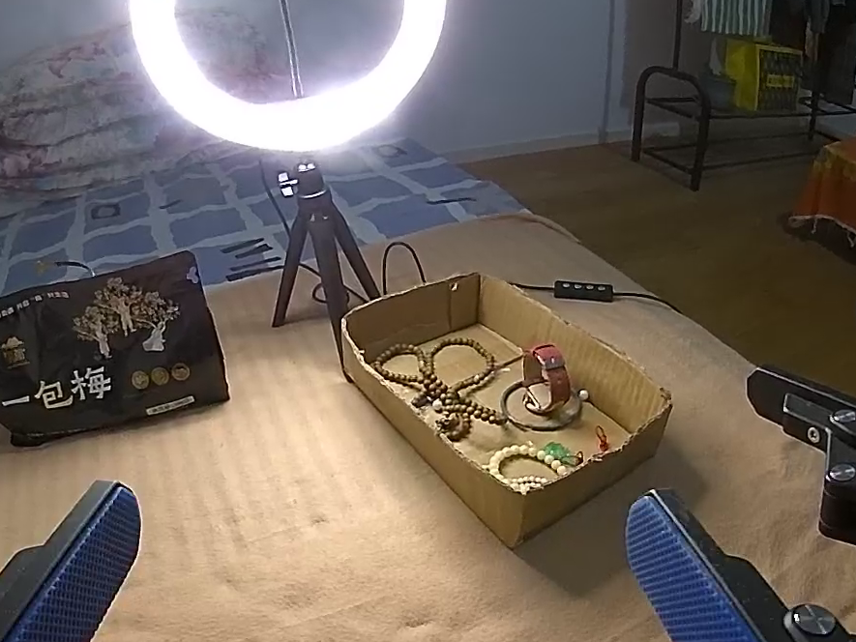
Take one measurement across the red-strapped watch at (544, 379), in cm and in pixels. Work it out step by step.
Real size: about 5.8 cm
Opposite edges: (536, 346), (553, 414)
Apparent size = sqrt((553 - 536)^2 + (414 - 346)^2) = 70 px
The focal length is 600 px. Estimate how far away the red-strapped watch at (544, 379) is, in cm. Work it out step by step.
Distance from the camera = focal length * real size / apparent size = 600 * 5.8 / 70 = 49.7 cm
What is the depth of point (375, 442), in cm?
49.3
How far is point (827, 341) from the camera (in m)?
1.06
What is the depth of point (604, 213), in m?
1.67
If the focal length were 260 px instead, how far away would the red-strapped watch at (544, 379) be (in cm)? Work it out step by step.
Distance from the camera = focal length * real size / apparent size = 260 * 5.8 / 70 = 21.5 cm
